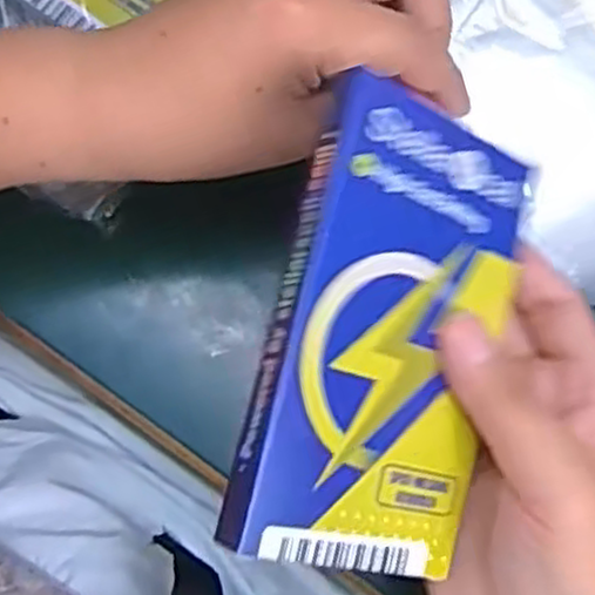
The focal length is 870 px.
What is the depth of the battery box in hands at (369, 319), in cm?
24.9
